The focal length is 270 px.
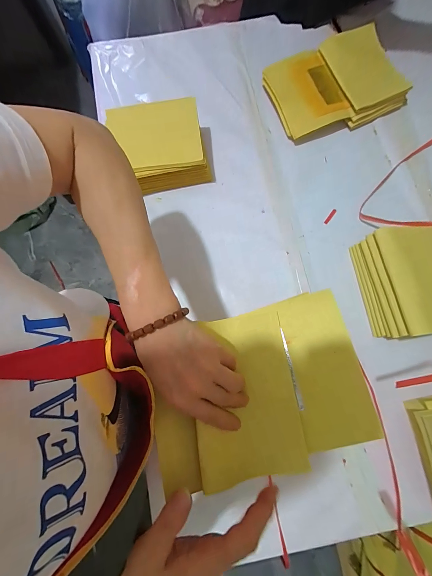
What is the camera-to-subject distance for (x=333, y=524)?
15.66 inches

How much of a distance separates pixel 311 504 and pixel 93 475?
38.5cm

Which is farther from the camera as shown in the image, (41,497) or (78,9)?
(78,9)

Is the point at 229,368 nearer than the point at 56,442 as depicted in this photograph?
No

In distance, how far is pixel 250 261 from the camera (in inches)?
19.94

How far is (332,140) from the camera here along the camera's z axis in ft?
1.73

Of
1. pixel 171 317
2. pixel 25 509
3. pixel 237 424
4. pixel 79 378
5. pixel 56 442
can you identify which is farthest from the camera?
pixel 237 424

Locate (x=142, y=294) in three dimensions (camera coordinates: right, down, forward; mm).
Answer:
(-66, 5, 240)

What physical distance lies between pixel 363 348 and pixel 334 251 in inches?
6.86

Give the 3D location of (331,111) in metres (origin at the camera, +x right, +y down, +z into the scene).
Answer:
(0.219, -0.334, 0.506)

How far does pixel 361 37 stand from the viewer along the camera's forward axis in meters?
0.51

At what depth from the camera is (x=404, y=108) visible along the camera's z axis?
0.54m

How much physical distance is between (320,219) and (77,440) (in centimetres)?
48.5

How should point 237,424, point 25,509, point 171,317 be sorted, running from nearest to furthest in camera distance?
1. point 25,509
2. point 171,317
3. point 237,424

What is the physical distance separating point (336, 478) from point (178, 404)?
0.35m

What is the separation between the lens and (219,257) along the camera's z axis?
1.698ft

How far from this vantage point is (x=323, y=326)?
0.29 meters

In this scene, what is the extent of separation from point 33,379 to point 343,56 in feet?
2.38

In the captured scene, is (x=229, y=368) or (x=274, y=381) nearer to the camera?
(x=229, y=368)

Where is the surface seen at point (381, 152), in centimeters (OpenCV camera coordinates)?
(32.3, -26.5, 52.1)

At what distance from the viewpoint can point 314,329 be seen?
0.29m

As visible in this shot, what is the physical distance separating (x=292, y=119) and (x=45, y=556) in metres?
0.65

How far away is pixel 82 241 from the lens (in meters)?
1.44
